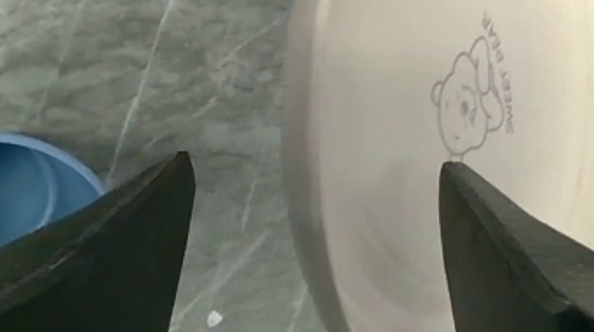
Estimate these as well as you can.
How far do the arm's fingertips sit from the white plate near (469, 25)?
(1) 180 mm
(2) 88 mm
2
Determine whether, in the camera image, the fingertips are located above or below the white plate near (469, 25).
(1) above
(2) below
2
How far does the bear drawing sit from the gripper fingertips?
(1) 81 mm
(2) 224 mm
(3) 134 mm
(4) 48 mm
1
